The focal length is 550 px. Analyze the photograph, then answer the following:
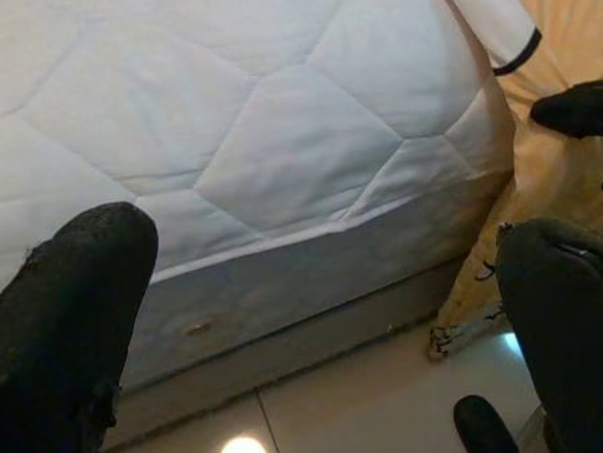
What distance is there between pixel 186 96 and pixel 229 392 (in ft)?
1.665

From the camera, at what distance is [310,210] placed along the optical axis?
0.401 m

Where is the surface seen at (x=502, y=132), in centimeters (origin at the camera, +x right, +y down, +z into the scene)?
(15.6, -7.3, 42.7)

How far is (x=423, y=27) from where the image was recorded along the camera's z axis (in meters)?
0.392

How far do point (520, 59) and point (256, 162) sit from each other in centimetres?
19.1

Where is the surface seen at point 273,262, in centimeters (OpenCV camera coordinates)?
(-2.3, 2.9, 44.3)

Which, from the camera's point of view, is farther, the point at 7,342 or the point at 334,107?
the point at 334,107

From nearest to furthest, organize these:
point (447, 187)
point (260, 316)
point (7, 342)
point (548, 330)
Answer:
point (7, 342)
point (548, 330)
point (447, 187)
point (260, 316)

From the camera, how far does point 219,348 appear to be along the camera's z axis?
1.901 feet

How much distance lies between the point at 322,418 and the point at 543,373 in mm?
807

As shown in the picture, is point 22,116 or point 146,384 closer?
point 22,116

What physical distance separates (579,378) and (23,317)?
0.238ft

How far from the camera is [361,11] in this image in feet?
1.286

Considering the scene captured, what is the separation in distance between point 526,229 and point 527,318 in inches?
0.60

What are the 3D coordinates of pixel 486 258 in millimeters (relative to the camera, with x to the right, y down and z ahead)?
(174, 30, 525)

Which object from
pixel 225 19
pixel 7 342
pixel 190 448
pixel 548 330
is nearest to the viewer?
pixel 7 342

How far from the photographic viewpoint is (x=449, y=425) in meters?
0.849

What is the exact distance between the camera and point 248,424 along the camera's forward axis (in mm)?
839

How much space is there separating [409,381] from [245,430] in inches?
10.35

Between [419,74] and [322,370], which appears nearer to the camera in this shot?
[419,74]

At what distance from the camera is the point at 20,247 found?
1.117 feet

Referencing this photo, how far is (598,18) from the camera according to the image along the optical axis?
0.400 metres

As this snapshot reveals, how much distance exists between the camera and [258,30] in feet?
1.255
